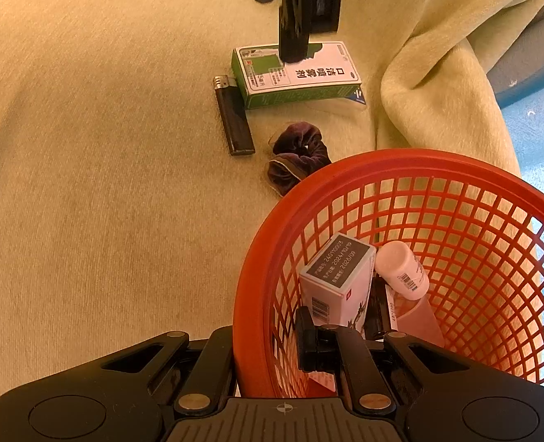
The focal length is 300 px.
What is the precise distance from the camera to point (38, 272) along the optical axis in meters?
0.14

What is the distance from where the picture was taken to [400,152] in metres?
0.17

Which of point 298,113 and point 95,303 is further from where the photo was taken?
point 298,113

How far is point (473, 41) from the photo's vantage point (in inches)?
11.92

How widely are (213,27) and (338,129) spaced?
197 mm

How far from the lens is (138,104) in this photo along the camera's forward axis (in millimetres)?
202

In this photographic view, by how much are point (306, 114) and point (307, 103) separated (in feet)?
0.05

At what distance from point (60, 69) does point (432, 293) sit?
0.38 metres

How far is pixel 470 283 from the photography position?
178 millimetres

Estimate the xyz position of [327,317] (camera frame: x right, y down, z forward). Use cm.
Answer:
(3.3, 5.6, 15.9)

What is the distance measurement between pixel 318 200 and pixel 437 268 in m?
0.15

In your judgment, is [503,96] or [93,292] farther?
[503,96]

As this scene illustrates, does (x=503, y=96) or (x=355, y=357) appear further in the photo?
(x=503, y=96)

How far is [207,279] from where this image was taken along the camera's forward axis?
203 mm

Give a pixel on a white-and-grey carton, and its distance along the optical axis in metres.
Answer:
[337, 284], 0.151 metres

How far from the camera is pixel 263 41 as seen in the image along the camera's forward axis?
304 millimetres

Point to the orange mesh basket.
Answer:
[470,185]

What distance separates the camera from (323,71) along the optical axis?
0.26 metres

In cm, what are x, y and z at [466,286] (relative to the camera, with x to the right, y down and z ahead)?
(15.2, 4.8, 18.3)

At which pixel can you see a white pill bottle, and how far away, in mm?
(402, 269), 190 mm
